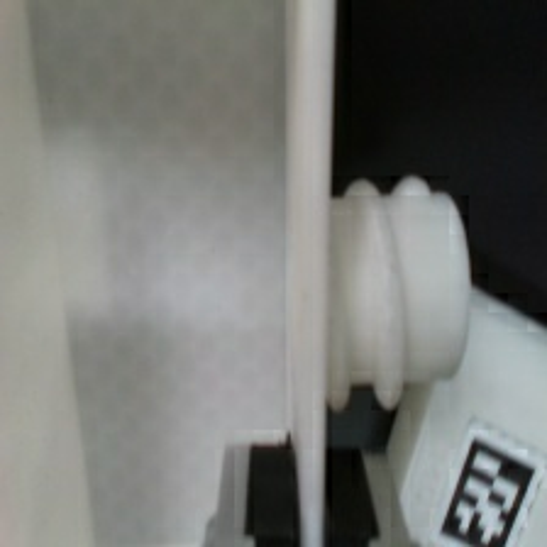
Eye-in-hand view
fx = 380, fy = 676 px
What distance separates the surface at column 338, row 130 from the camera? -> roughly 0.097 meters
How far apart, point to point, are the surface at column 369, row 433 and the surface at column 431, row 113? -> roughly 0.054 meters
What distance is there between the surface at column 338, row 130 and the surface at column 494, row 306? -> roughly 0.047 meters
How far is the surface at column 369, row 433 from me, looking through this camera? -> roughly 0.116 meters
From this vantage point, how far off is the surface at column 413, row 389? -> roughly 0.106 meters
